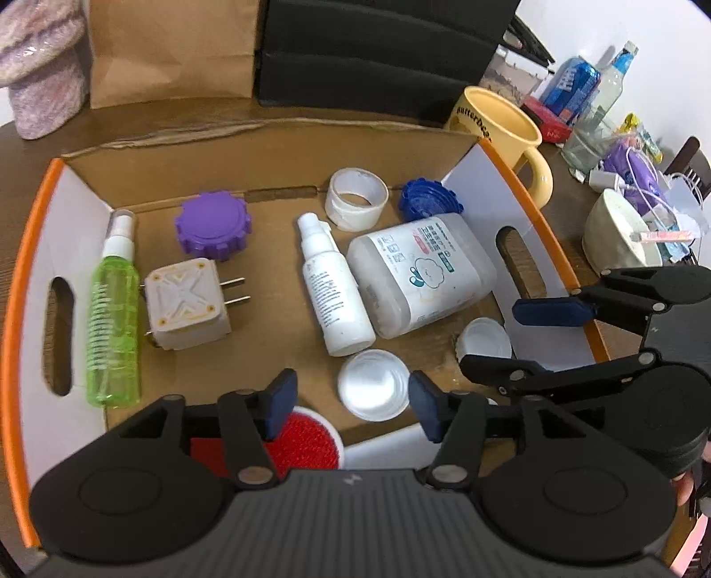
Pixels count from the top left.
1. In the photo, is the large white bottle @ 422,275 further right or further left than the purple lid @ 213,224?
right
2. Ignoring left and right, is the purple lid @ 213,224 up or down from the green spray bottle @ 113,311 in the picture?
up
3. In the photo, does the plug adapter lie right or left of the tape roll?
left
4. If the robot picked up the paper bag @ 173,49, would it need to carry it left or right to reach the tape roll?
right
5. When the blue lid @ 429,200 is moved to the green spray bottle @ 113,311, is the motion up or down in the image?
down
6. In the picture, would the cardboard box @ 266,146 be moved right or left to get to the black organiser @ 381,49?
right
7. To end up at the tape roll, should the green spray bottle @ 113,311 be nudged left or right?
right
